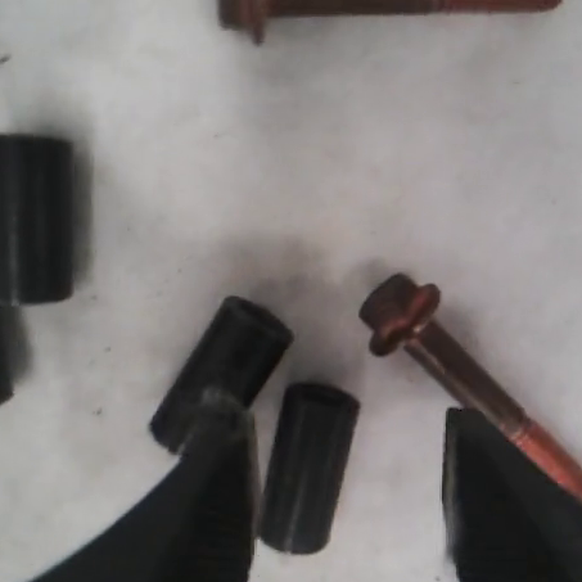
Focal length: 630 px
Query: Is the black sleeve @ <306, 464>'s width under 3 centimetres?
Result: Yes
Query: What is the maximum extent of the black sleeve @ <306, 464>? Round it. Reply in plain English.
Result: Around 4 centimetres long.
